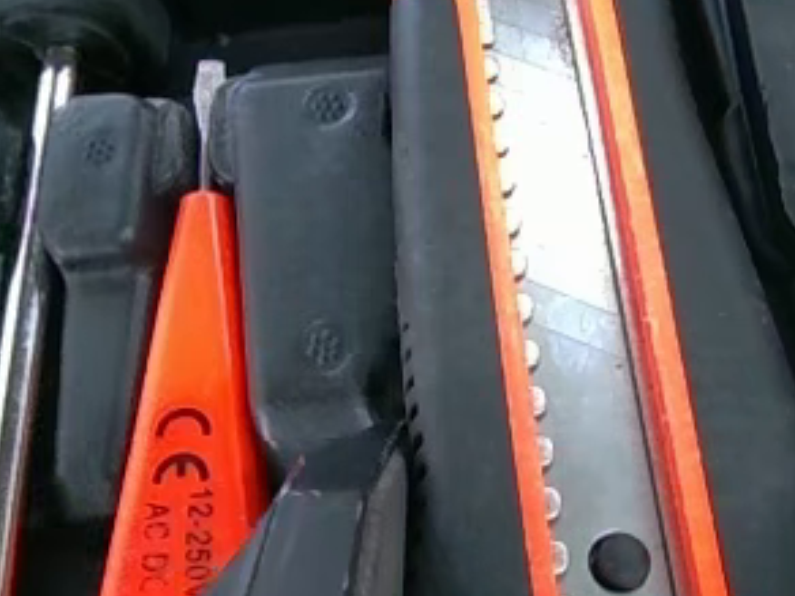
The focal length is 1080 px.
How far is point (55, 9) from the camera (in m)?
0.13
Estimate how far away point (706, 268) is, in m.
0.11
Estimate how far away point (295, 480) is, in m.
0.10
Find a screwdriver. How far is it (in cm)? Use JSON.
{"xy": [191, 499], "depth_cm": 10.5}
